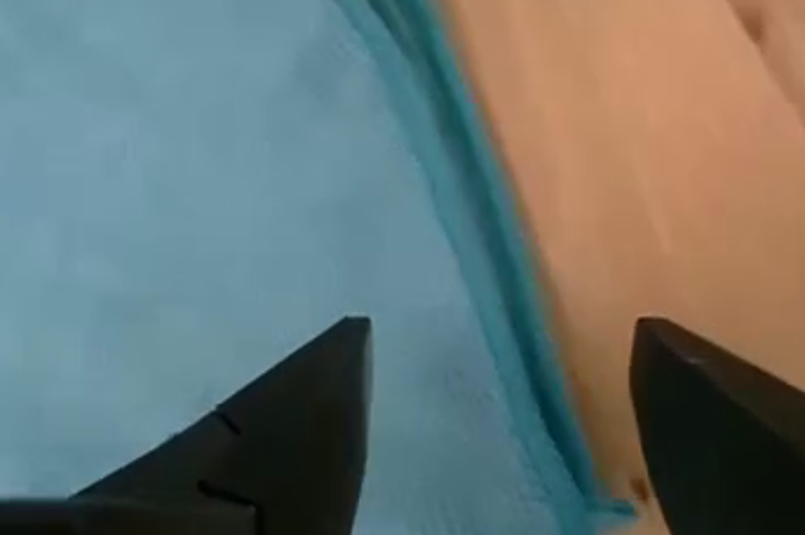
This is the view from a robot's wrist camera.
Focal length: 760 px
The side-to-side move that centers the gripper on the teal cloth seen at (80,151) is 0.09 meters left.
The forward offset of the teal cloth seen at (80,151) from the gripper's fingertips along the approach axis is 0.07 meters.
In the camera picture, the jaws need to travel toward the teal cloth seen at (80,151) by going up.
